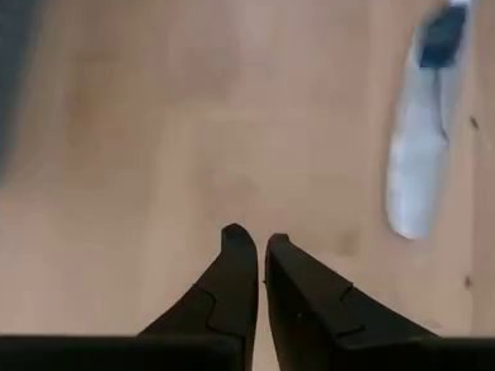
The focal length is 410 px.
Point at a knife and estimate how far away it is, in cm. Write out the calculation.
Position in the image: (430, 92)
Edges: (403, 84), (458, 94)
Span in the image = √((458 - 403)² + (94 - 84)²) = 56 px
Real span ≈ 2.5 cm
Distance = focal length × real span / span in the image = 410 × 2.5 / 56 = 18.3 cm
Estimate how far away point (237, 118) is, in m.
0.190
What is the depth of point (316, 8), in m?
0.195
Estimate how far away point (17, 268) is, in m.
0.188
